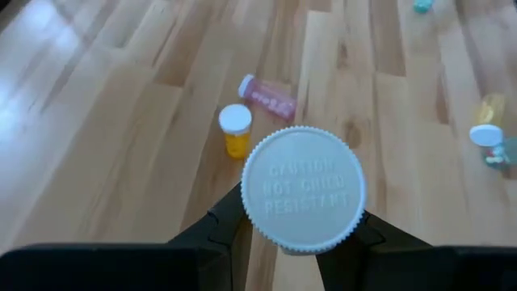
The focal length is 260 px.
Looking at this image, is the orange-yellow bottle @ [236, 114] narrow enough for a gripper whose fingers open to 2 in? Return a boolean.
true
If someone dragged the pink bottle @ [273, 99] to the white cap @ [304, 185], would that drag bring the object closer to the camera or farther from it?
closer
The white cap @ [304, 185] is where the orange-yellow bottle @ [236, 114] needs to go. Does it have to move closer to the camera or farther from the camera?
closer
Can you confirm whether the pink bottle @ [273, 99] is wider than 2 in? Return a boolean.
false
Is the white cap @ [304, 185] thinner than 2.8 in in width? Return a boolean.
true
